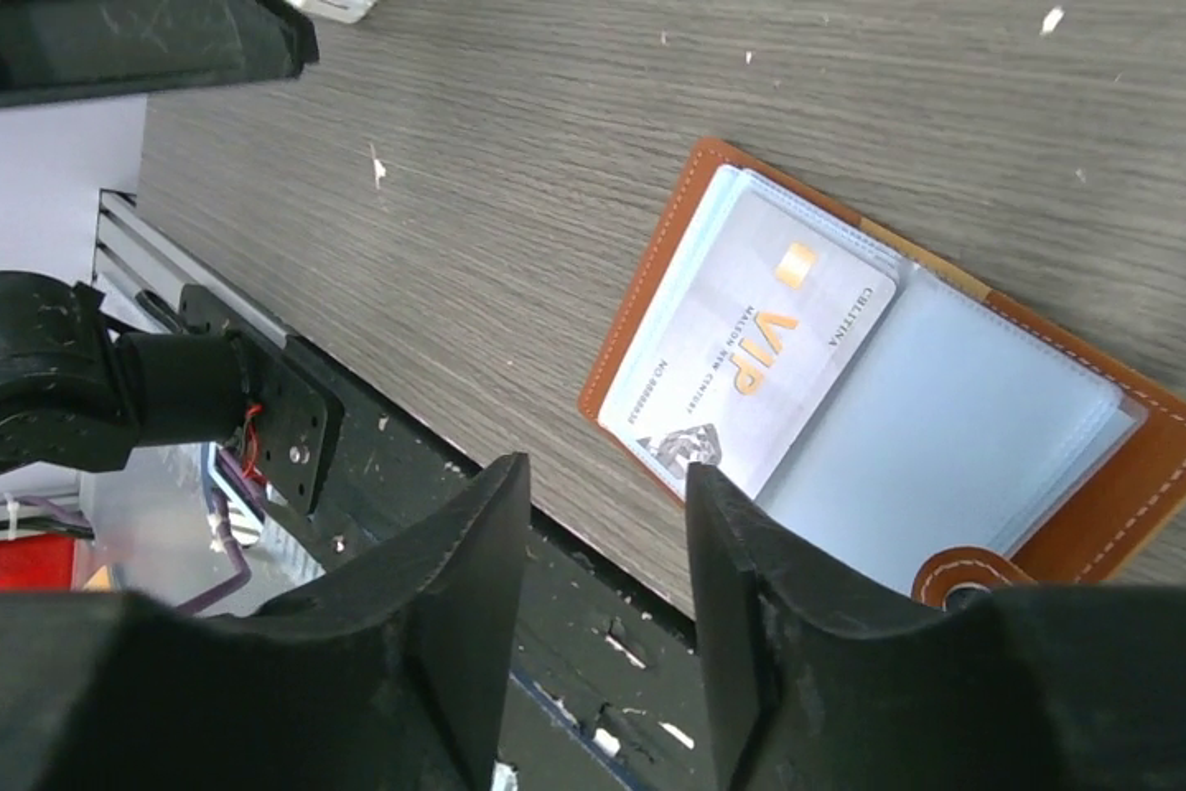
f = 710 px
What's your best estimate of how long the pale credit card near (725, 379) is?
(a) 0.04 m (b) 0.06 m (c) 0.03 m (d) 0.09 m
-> d
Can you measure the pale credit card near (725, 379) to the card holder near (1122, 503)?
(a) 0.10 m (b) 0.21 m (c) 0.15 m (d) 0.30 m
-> a
